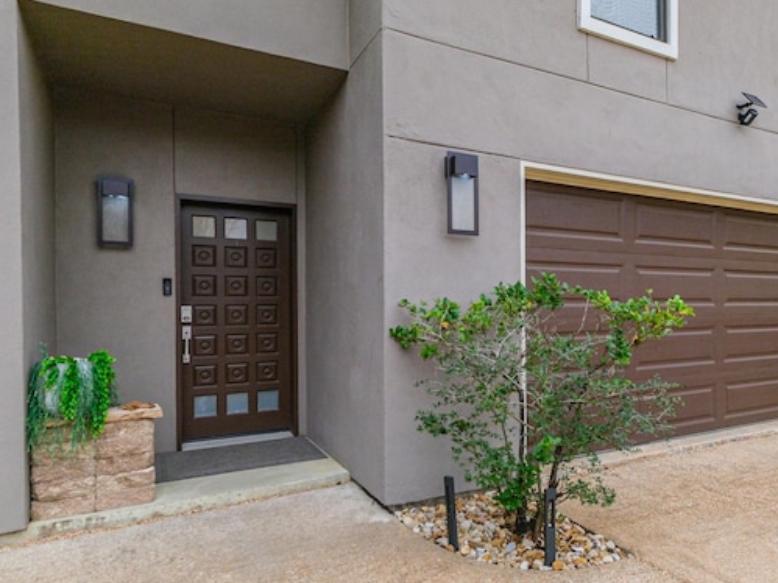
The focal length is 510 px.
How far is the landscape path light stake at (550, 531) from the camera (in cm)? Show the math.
Endpoints: (550, 487), (550, 567)
Real span ≈ 38.3 cm
Span in pixels = 567 - 487 = 80 px
Distance from the camera = focal length × real span / span in pixels = 510 × 38.3 / 80 = 244.2 cm
